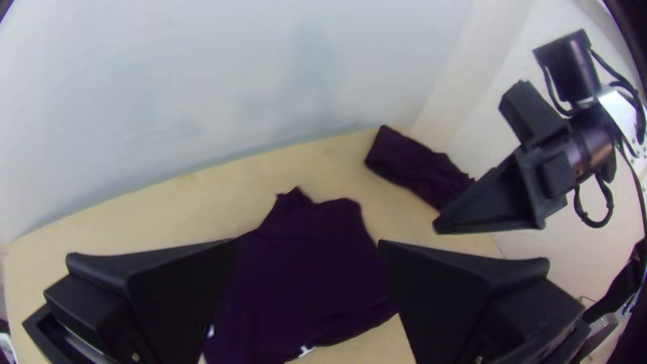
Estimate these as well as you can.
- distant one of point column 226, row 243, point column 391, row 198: point column 391, row 198
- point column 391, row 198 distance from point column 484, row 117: 150.7 centimetres
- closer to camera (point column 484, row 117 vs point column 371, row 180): point column 371, row 180
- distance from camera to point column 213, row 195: 39.2 centimetres
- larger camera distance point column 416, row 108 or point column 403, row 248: point column 416, row 108
